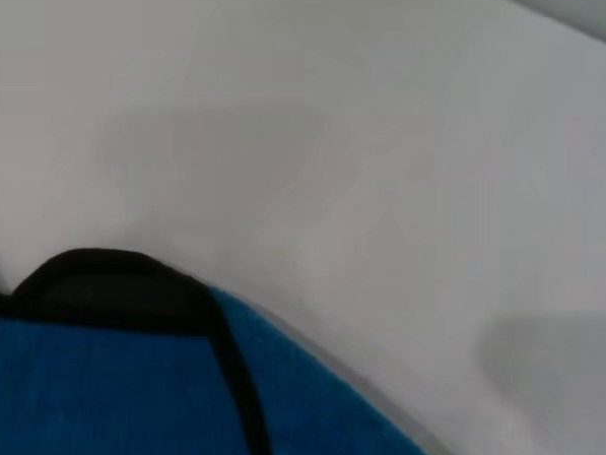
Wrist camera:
Measured from the camera, the spot at pixel (552, 155) is 0.263 meters away.
Between the spot at pixel (287, 20) and the spot at pixel (542, 266), the lens is nearest to the spot at pixel (542, 266).
The spot at pixel (517, 69) lies at roughly 0.283 meters from the camera.
The distance between the lens and the spot at pixel (576, 134) is 0.267 meters.
